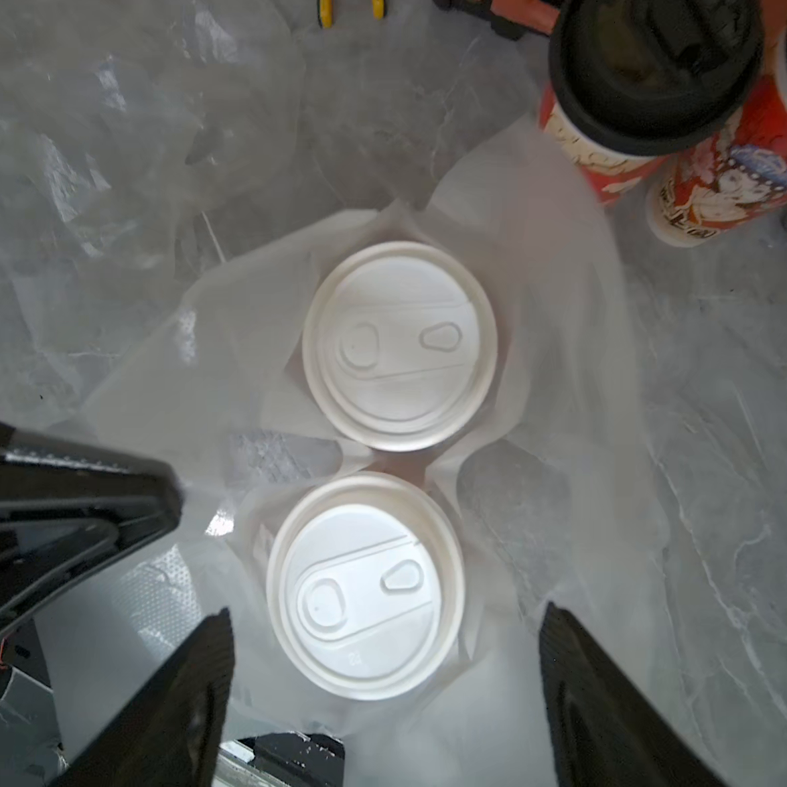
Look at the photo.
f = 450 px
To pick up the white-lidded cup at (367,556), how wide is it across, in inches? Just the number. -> 3.4
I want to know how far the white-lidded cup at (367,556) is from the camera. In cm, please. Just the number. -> 19.0
